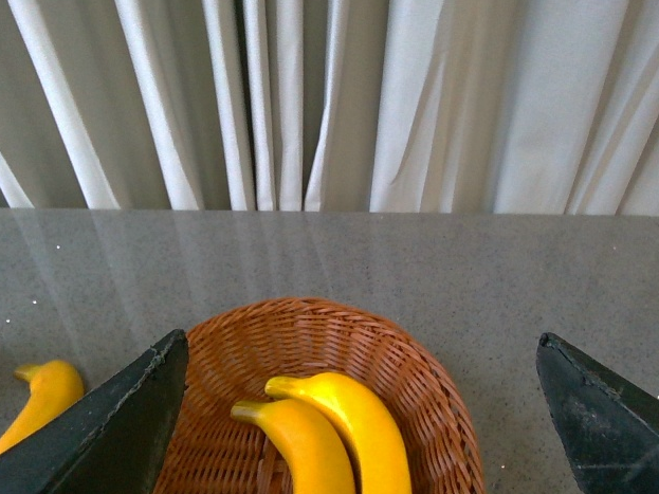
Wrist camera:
the depth at the spot at (x=364, y=377) (inches)? Number only.
13.7
does the spot at (x=148, y=186) sit closer to the lens than the spot at (x=422, y=108) does
no
As seen in the photo, which lies farther from the camera: the spot at (x=261, y=467) or the spot at (x=638, y=58)?
spot at (x=638, y=58)
Estimate the real-world distance between the spot at (x=422, y=108) and the spot at (x=511, y=252). I need it in inches. Number only.
8.4
Straight-line distance, the spot at (x=638, y=58) to the spot at (x=364, y=377) (inches)? Number only.
18.6
